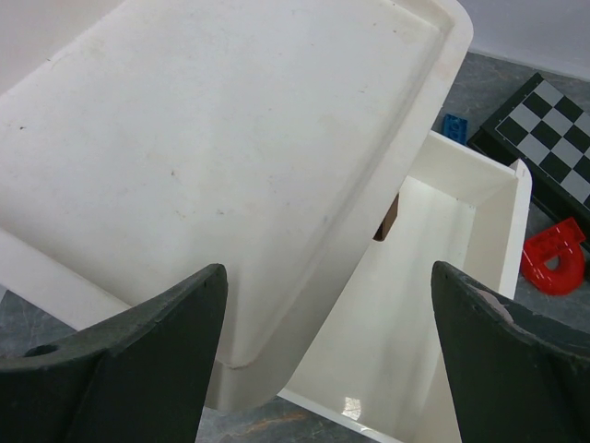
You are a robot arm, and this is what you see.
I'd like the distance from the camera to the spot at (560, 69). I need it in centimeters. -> 60.7 centimeters
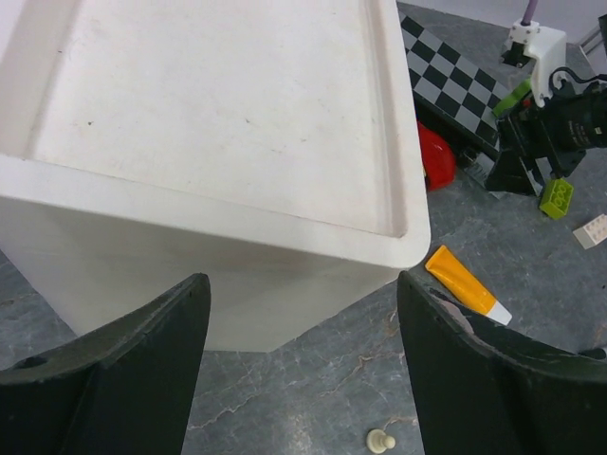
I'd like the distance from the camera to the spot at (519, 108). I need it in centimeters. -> 42.4 centimeters
